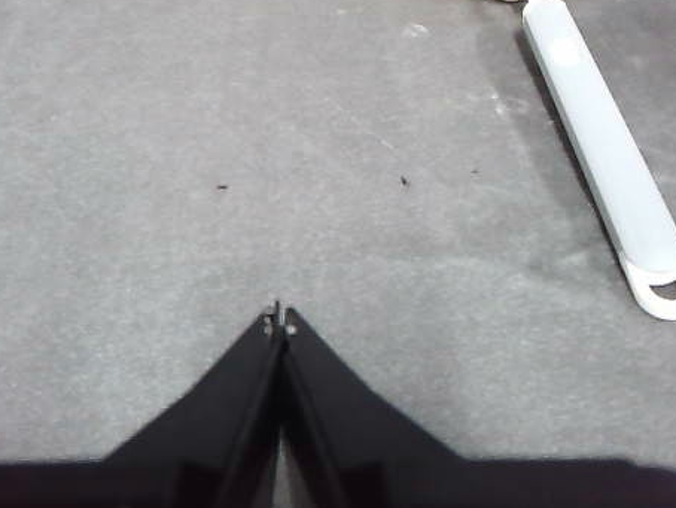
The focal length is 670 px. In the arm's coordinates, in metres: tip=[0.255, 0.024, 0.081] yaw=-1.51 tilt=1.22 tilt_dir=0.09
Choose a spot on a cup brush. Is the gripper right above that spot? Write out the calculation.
Cup brush: at (581, 105)
Going straight down, the gripper lands at: (301, 500)
Error right in the image ≈ 0.114 m
Error up in the image ≈ 0.137 m
Image right, in the arm's axes = (cos(yaw), sin(yaw)) = (cos(-1.51), sin(-1.51)) = (0.061, -0.998)
Image up, in the arm's axes = (-sin(yaw), cos(yaw)) = (0.998, 0.061)
Move = error right × image right + error up × image up = 0.114 × (0.061, -0.998) + 0.137 × (0.998, 0.061) = (0.144, -0.105) m
New position = tip + move = (0.255, 0.024) + (0.144, -0.105) = (0.399, -0.081) m
Distance to move = √(0.144² + (-0.105)²) = 0.178 m
Lined up (within 0.02 m)? 0.178 ≥ 0.02, so no
